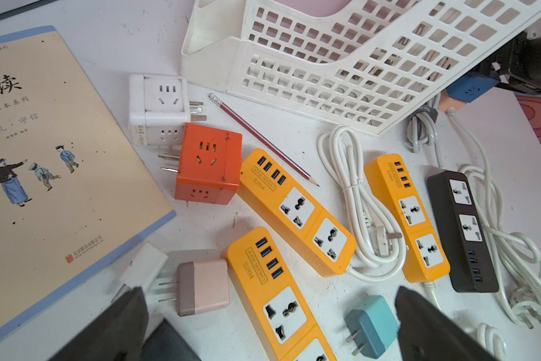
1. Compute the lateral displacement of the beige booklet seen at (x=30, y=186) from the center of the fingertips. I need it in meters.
I need to move sideways to line up with the beige booklet seen at (x=30, y=186), and the move is 0.221 meters left.
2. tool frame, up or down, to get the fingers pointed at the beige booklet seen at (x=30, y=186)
In the gripper frame, pointing straight at the beige booklet seen at (x=30, y=186) requires the gripper to move down.
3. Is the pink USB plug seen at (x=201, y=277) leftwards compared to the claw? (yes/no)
yes
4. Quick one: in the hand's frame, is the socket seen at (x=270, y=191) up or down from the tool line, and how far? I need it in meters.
For the arm to point straight at the socket seen at (x=270, y=191), its up/down shift in the end effector's frame is 0.080 meters down.
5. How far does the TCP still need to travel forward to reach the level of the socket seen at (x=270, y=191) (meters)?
Moving straight along its axis, the tool tip reaches the level of the socket seen at (x=270, y=191) after 0.187 meters.
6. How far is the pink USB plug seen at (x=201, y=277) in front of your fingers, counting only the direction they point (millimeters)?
The forward offset of the pink USB plug seen at (x=201, y=277) from the gripper's fingertips along the approach axis is 109 millimeters.
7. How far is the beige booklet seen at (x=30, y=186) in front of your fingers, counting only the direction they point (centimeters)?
The beige booklet seen at (x=30, y=186) lies ahead of the gripper tips, along the gripper axis, by 14.6 centimeters.
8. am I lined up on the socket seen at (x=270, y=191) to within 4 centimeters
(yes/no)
no
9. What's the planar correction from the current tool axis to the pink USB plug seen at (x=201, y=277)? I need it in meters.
In the end effector's frame, pointing the fingers straight at the pink USB plug seen at (x=201, y=277) calls for a shift of 0.061 meters left and 0.116 meters down.
